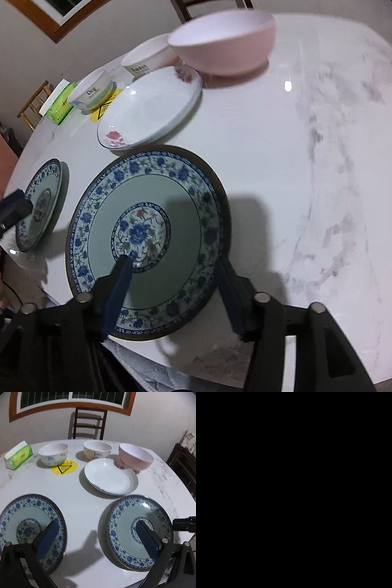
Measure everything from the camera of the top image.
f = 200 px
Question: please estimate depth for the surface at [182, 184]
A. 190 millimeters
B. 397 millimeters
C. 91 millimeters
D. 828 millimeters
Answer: A

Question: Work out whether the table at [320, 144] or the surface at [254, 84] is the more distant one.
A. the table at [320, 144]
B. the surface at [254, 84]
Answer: B

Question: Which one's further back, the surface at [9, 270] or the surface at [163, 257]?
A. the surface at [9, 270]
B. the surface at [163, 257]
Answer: A

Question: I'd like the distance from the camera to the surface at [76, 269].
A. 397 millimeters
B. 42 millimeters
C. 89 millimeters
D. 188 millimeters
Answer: D

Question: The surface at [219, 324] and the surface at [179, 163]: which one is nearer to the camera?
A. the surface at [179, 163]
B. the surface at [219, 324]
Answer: B

